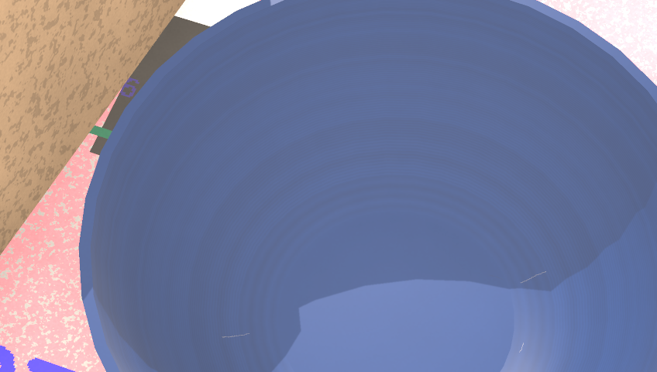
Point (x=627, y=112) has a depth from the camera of 44cm.
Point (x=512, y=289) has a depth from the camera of 45cm.
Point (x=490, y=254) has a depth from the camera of 46cm.
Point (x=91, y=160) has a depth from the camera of 48cm.
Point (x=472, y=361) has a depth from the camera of 44cm.
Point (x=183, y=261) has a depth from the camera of 44cm.
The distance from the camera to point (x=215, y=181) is 45cm.
